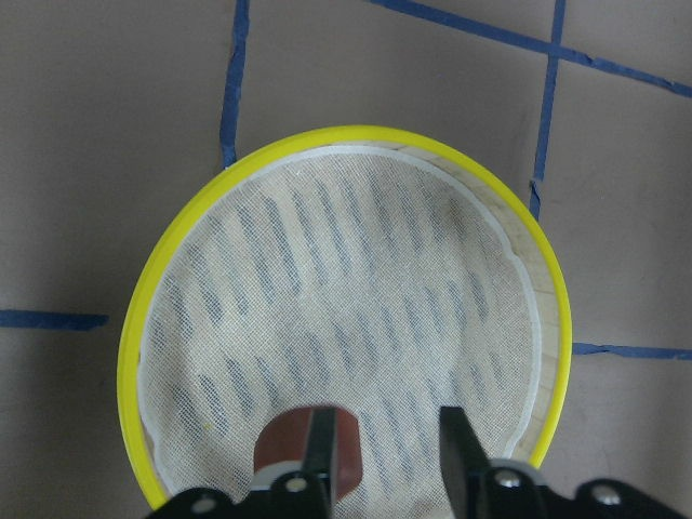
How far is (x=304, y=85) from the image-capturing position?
33.3 cm

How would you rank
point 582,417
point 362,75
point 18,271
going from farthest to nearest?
point 582,417 → point 362,75 → point 18,271

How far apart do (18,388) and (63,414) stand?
29 mm

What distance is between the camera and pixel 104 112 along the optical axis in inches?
11.63

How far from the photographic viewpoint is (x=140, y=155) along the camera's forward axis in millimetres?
303

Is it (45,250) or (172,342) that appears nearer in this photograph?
(172,342)

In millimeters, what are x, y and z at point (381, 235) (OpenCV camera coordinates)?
(17, -14, 261)

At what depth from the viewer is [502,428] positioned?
28.0 centimetres

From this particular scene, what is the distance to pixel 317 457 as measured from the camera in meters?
0.126

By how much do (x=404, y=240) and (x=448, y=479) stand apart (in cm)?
14.2

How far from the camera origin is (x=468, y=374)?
282mm

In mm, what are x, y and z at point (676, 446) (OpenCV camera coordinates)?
(304, 171, 463)

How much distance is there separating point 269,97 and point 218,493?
0.885 feet

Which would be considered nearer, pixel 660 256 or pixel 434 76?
pixel 434 76

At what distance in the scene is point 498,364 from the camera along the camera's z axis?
283 mm

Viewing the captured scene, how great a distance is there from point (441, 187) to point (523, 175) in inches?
6.24

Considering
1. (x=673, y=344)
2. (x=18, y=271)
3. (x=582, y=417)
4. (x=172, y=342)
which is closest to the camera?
(x=172, y=342)

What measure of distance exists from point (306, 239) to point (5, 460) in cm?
22.2

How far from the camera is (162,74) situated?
0.304 metres

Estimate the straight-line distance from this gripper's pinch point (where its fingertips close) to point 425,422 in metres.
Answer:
0.124

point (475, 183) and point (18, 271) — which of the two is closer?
point (475, 183)

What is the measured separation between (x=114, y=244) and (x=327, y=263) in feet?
0.456

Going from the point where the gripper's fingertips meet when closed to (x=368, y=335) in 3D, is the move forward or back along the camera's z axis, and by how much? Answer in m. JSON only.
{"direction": "forward", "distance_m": 0.104}

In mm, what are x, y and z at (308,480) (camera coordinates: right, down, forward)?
(-9, 49, 113)

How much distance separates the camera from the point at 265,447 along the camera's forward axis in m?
0.222

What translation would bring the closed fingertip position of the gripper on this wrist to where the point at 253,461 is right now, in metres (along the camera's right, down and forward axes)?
(-0.056, 0.033, 0.067)

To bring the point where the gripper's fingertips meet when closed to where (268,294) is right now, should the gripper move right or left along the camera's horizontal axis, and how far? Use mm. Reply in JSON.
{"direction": "left", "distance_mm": 51}
